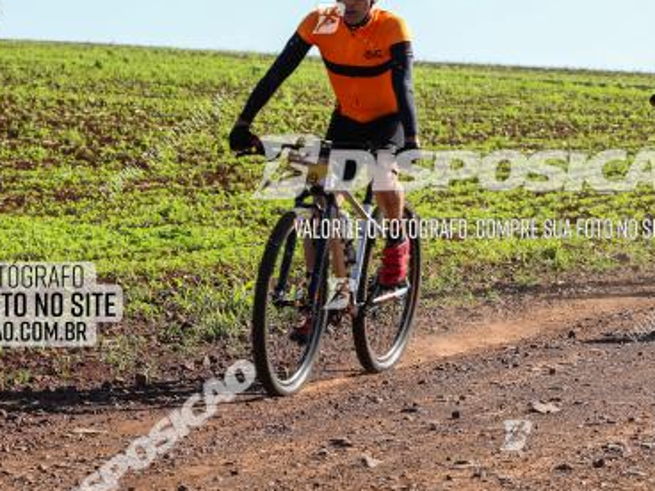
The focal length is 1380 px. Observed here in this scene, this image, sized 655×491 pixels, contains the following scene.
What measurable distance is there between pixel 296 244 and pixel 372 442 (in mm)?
1576

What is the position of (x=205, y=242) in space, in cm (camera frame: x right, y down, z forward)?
(-134, -3, 1564)

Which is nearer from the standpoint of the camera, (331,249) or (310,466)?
(310,466)

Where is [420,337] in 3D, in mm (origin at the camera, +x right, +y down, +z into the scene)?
(679, 666, 10030)

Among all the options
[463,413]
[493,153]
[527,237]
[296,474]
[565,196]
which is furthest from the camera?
[493,153]

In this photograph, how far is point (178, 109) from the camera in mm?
41643

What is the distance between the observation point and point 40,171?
24.3m

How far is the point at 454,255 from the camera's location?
14.1 metres

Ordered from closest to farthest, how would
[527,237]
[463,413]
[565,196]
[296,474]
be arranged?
[296,474]
[463,413]
[527,237]
[565,196]

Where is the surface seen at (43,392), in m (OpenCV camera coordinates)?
(-1.64, 0.85, 8.35)

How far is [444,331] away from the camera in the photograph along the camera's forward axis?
33.6ft

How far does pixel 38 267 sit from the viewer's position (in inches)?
533

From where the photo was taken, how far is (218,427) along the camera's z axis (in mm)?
7194

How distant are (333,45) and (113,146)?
21.4 metres

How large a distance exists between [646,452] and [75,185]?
55.7 feet

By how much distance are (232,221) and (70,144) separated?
12.2 m

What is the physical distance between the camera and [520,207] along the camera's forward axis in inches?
750

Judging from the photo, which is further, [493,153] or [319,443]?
[493,153]

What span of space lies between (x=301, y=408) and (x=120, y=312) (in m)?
3.42

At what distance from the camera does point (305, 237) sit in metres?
7.97

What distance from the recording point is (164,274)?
1275 cm

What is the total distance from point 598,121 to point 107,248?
30.2 meters

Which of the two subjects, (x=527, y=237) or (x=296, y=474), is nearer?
(x=296, y=474)
